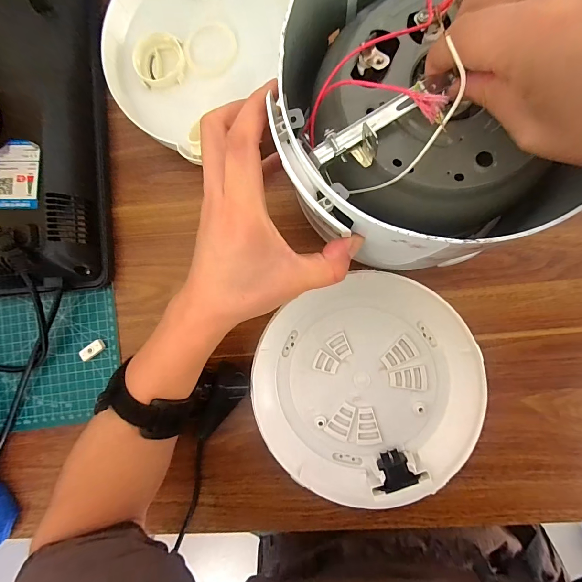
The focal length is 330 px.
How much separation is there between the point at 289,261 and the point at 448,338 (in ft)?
0.626

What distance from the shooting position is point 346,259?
21.5 cm

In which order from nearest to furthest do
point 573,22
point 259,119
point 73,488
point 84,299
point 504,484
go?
point 573,22 → point 259,119 → point 73,488 → point 504,484 → point 84,299

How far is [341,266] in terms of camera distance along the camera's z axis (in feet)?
0.698

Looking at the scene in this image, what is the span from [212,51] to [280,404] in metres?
0.357

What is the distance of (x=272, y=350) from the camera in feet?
1.044

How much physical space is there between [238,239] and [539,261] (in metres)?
0.304

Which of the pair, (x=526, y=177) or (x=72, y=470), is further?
(x=72, y=470)

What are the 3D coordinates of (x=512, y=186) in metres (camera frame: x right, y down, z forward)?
(0.136, -0.064, 0.200)

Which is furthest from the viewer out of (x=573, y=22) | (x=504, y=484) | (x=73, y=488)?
(x=504, y=484)

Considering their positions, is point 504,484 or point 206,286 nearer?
point 206,286

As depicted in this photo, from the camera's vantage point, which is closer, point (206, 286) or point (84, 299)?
point (206, 286)

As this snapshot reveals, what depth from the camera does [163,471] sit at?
305 mm

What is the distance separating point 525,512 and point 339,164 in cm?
36.1

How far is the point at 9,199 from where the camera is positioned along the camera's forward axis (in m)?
0.311

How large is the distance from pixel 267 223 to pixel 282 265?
2.9cm

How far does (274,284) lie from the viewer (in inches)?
8.67

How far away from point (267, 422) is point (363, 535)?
0.607 feet

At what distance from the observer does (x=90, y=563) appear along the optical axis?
0.737ft

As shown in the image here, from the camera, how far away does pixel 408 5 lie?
201 millimetres

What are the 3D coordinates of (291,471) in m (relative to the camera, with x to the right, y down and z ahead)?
(0.001, 0.161, 0.299)

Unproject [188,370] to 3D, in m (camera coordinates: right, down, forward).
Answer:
(-0.079, 0.061, 0.258)

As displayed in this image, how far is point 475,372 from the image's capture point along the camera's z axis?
0.296 m
